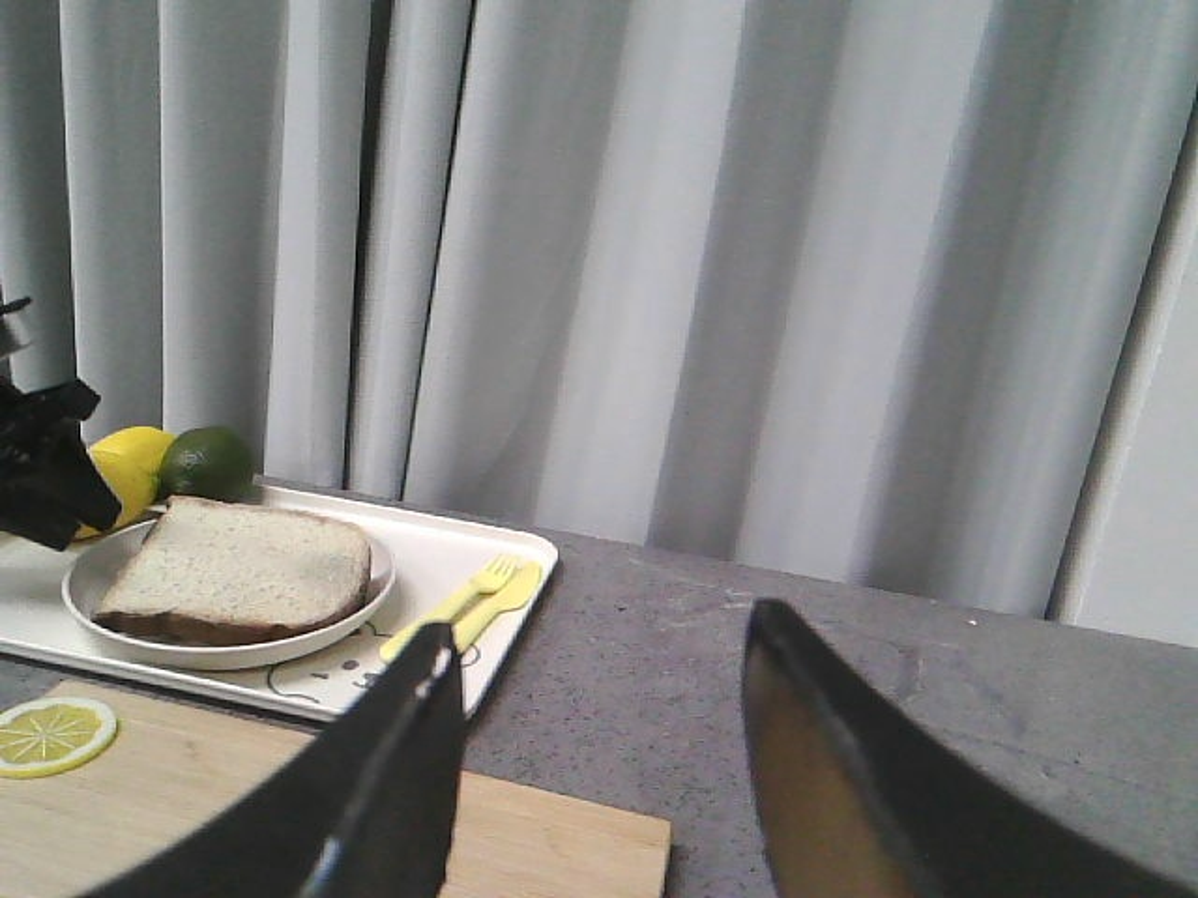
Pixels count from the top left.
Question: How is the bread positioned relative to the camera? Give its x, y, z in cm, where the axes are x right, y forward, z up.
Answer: -22.1, 55.2, -8.8

